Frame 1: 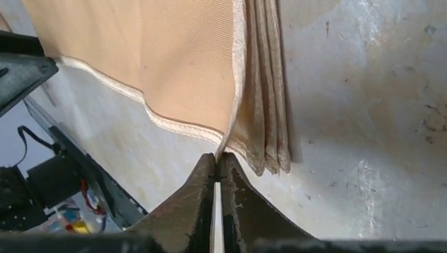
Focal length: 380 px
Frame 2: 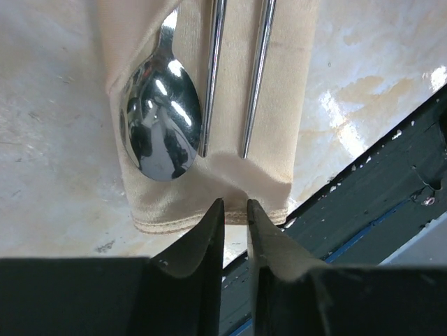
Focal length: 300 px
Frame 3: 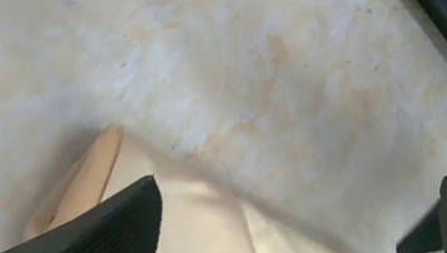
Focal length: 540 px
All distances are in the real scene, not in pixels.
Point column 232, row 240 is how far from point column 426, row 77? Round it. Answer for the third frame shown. Approximately 0.21 metres.
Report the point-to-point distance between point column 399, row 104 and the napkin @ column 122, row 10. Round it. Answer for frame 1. Approximately 0.15 metres.
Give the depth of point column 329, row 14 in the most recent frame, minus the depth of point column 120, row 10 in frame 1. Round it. 0.16 metres.
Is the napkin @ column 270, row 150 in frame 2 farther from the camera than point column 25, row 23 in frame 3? No.
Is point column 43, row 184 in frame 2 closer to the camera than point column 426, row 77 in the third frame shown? Yes.
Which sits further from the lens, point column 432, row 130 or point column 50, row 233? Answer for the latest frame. Point column 432, row 130.
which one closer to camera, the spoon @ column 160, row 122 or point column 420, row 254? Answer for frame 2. The spoon @ column 160, row 122.
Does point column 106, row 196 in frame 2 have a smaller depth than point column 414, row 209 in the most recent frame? Yes.
